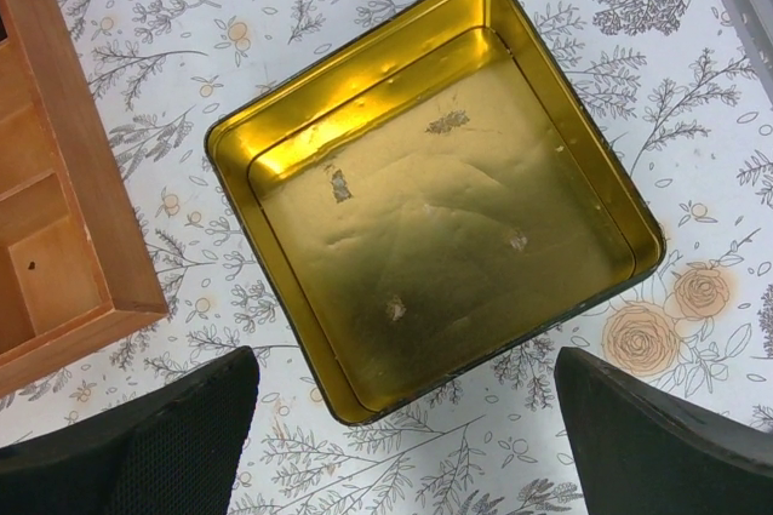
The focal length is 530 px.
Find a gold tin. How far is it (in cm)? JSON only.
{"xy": [439, 207], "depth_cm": 29.4}
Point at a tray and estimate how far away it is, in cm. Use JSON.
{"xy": [26, 286], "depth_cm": 32.8}
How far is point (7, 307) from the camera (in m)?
0.314
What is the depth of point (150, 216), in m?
0.325
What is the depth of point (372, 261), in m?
0.297
